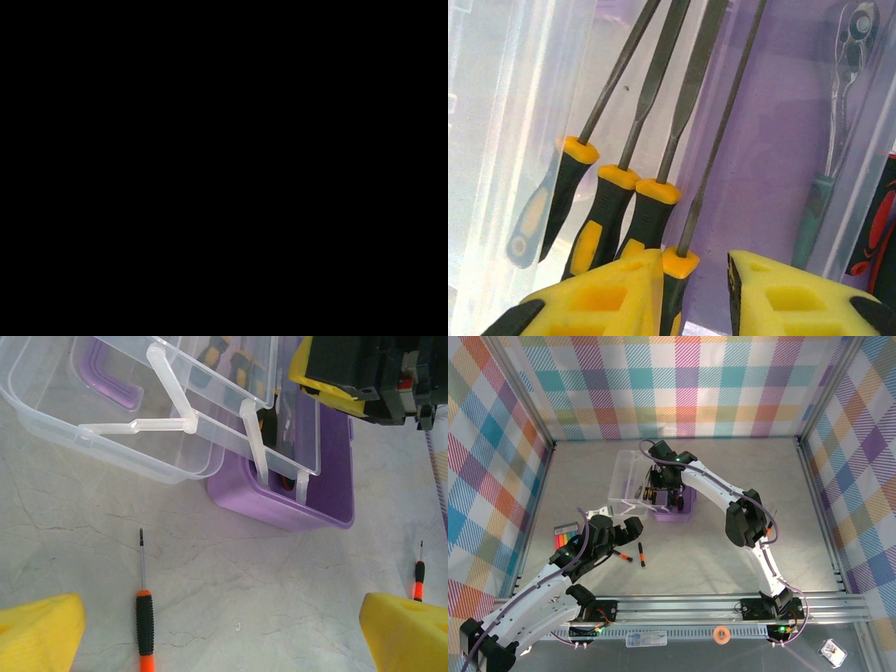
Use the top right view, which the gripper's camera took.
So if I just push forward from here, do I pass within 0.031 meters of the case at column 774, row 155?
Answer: No
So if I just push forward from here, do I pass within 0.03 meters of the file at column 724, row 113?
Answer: Yes
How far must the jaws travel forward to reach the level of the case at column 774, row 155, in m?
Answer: 0.095 meters
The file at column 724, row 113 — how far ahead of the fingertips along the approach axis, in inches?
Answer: 4.3 inches
